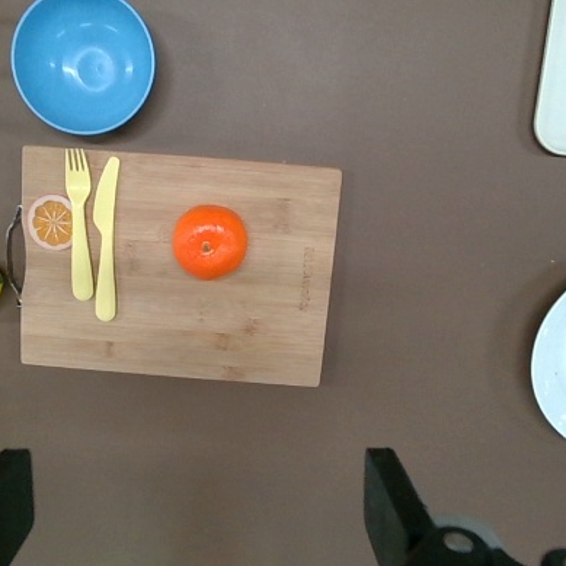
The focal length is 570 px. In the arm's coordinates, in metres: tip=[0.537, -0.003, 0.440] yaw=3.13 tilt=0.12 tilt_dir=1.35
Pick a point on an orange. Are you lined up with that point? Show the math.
Orange: at (210, 233)
Going straight down, the gripper lands at: (235, 230)
Gap right in the picture ≈ -0.023 m
Gap up in the picture ≈ -0.001 m
Picture right, in the arm's axes = (cos(yaw), sin(yaw)) = (cos(3.13), sin(3.13)) = (-1.000, 0.012)
Picture up, in the arm's axes = (-sin(yaw), cos(yaw)) = (-0.012, -1.000)
Move = gap right × picture right + gap up × picture up = -0.023 × (-1.000, 0.012) + (-0.001) × (-0.012, -1.000) = (0.023, 0.001) m
Target = tip + move = (0.537, -0.003) + (0.023, 0.001) = (0.560, -0.002) m
Distance to move = √(0.023² + 0.001²) = 0.023 m
Lined up (within 0.02 m)? 0.023 ≥ 0.02, so no
